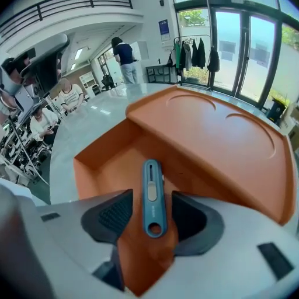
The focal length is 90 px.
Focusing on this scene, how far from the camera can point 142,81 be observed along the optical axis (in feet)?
8.544

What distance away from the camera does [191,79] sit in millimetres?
2156

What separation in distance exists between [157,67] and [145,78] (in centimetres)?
58.1

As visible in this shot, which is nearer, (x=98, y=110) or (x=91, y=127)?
(x=91, y=127)

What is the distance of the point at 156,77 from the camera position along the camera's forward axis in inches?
100.04

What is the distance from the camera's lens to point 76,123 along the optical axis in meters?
0.360

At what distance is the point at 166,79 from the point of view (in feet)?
7.774

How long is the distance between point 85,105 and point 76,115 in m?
0.124

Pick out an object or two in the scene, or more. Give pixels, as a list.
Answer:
- blue utility knife (152,196)

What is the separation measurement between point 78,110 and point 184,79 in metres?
3.138

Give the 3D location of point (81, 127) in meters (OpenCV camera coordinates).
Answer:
(-0.289, -0.096, 0.322)

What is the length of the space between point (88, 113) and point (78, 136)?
0.618 ft

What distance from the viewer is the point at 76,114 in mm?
468

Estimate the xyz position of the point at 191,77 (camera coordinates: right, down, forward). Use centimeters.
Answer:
(129.5, -224.7, 212.6)

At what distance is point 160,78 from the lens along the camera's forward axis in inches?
97.12

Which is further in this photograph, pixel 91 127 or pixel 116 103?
pixel 116 103

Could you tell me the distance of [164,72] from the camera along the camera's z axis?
2.186m
